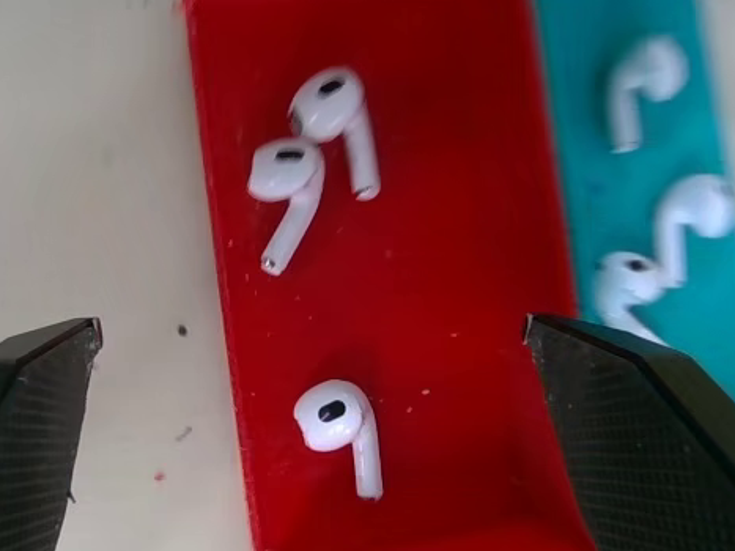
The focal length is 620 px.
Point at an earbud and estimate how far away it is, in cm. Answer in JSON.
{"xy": [332, 413], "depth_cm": 15.6}
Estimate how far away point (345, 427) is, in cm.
15.4
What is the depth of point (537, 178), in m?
0.153
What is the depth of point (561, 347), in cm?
9.3
